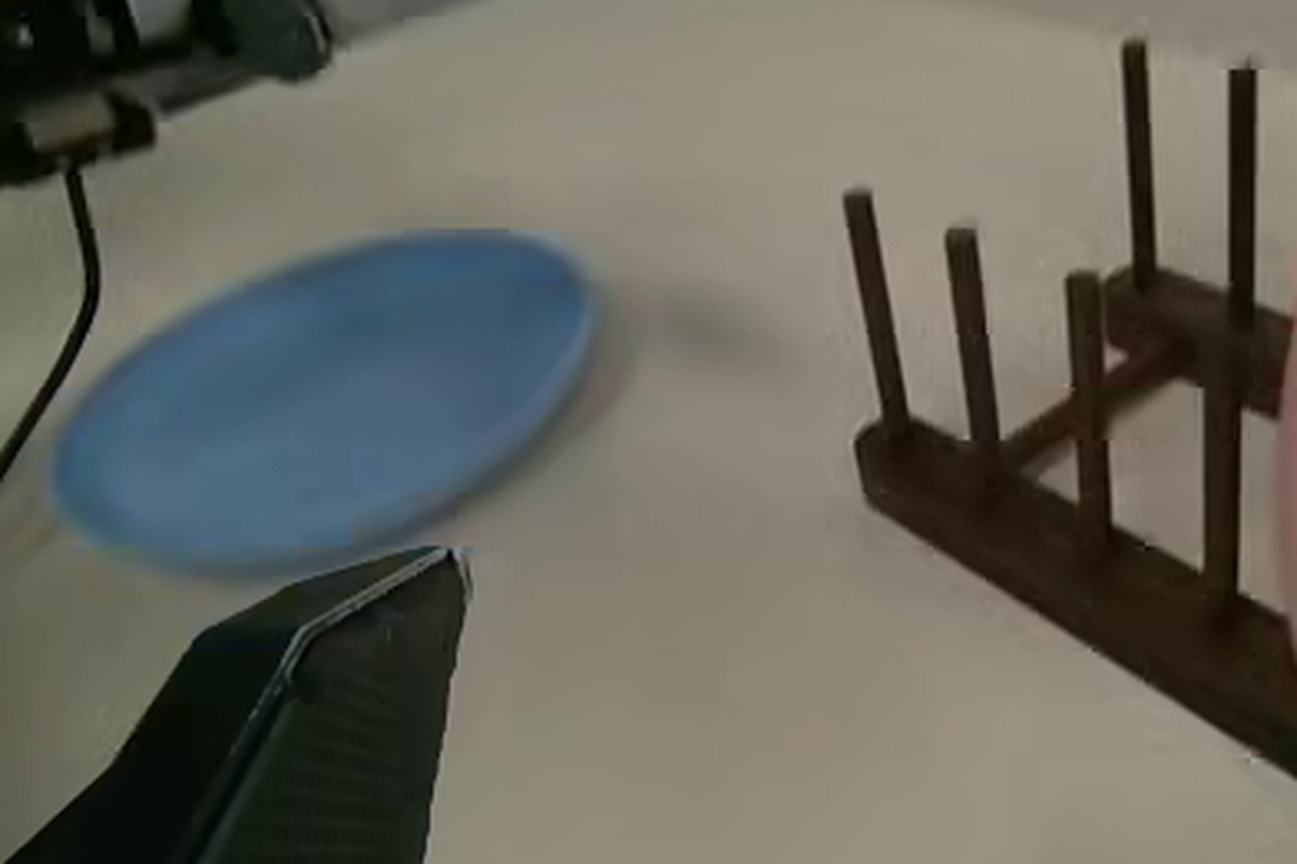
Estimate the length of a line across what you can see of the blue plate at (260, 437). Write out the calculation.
True size ≈ 18.2 cm
Edge pixels: (69, 518), (590, 299)
Apparent size = √((590 − 69)² + (518 − 299)²) = 565 px
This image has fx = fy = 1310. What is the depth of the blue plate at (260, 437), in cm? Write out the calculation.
Depth = focal length × true size / apparent size = 1310 × 18.2 / 565 = 42.2 cm
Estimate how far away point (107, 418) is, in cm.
45.5
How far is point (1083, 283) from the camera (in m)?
0.287
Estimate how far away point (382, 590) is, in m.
0.086
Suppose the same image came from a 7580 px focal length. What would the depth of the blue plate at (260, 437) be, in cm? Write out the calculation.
Depth = focal length × true size / apparent size = 7580 × 18.2 / 565 = 244.2 cm
